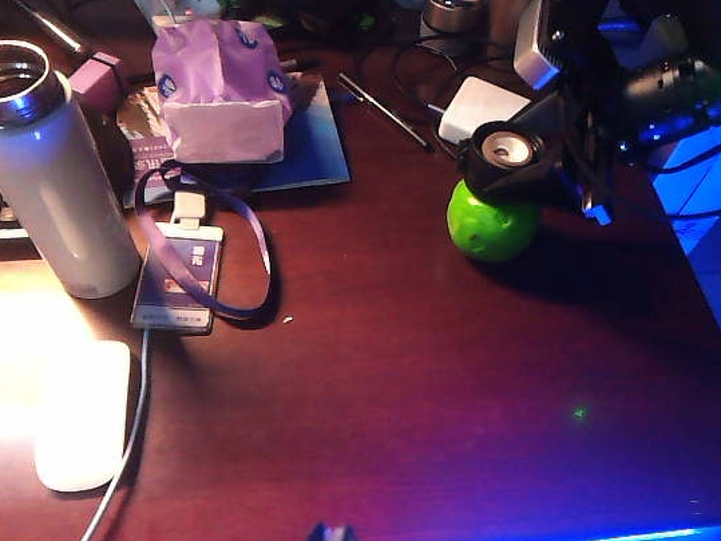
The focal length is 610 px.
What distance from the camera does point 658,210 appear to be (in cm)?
60.0

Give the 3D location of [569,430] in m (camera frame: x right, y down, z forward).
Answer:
(0.163, 0.125, 0.465)

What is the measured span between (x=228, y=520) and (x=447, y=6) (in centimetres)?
56.0

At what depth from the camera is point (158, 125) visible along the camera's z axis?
2.031 feet

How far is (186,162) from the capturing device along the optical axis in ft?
1.854

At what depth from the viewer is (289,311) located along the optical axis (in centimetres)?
51.6

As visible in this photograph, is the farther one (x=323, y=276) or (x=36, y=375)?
(x=323, y=276)

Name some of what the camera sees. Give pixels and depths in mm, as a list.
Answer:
- black thermos bottle cap [454,7]: 674 mm
- apple [492,224]: 499 mm

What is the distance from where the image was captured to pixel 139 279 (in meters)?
0.520

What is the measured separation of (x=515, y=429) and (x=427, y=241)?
0.626ft

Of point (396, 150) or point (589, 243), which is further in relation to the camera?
point (396, 150)

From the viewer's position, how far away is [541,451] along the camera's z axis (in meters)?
0.454

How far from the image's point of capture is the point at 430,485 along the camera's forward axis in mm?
437

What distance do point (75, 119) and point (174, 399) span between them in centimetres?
20.8

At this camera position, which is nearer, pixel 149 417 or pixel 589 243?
pixel 149 417

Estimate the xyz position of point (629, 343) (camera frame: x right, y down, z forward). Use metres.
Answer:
(0.232, 0.063, 0.512)

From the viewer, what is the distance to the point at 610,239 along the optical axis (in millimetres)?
578

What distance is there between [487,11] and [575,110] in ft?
1.024
